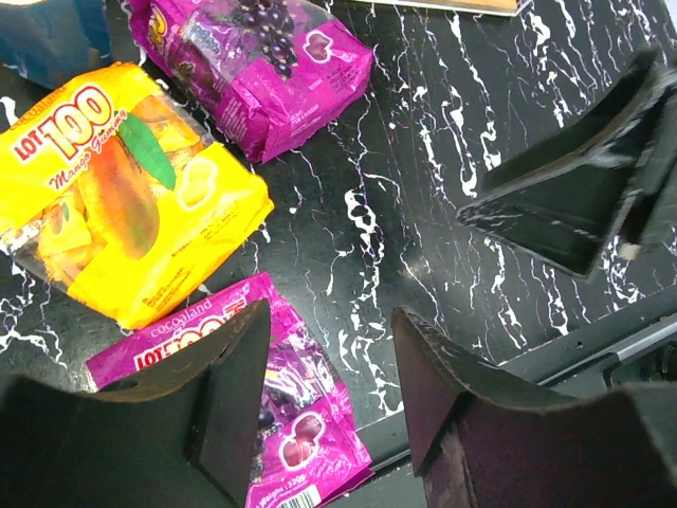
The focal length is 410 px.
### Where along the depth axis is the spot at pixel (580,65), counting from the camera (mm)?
511 mm

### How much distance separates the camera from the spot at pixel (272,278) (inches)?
14 in

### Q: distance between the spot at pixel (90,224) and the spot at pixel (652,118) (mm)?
304 mm

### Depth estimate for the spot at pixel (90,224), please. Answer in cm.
26 cm

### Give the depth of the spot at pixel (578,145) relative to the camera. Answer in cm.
25 cm

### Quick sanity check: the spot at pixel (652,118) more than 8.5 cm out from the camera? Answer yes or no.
yes

